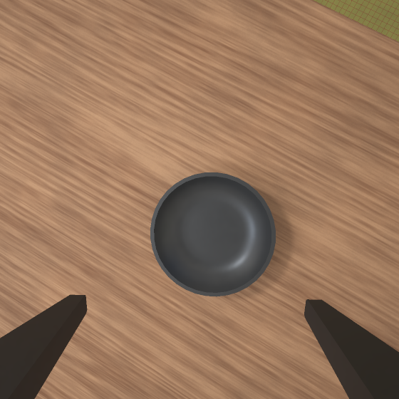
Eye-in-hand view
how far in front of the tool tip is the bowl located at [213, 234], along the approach Close to 12.4 cm.
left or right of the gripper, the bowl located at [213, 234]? Looks like right.
